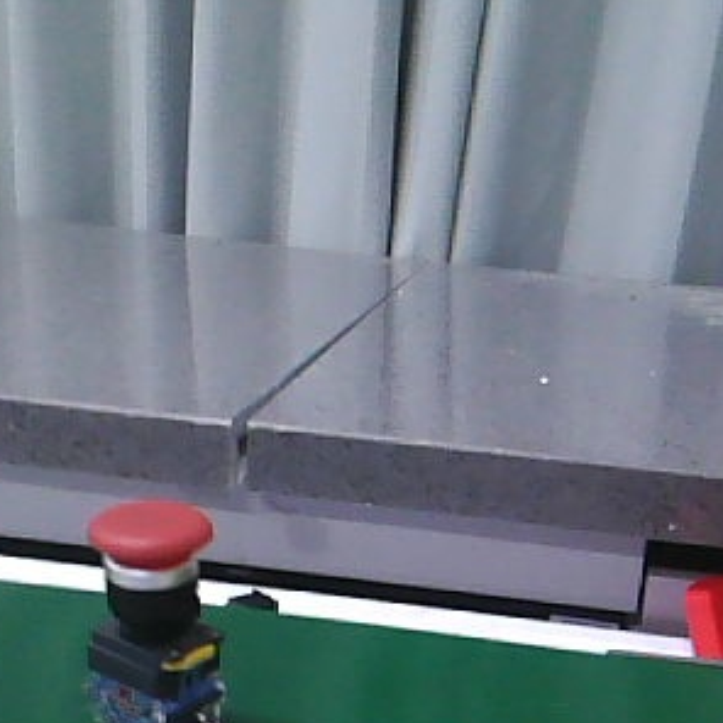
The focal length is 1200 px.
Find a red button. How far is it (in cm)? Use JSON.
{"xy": [147, 536], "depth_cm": 37.2}
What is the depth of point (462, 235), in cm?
119.9
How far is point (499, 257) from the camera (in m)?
1.221
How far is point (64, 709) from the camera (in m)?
0.411
